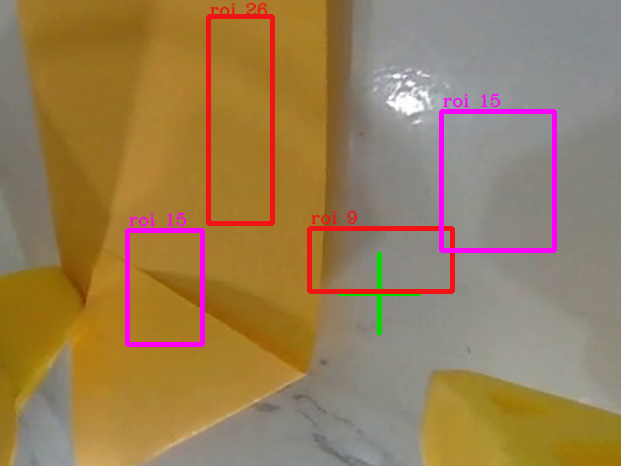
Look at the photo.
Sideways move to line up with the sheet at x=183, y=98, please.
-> Left by 0.8 cm
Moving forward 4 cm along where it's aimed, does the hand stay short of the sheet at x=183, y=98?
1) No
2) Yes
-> 2
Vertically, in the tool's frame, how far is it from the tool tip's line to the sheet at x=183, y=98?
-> Up by 1.9 cm
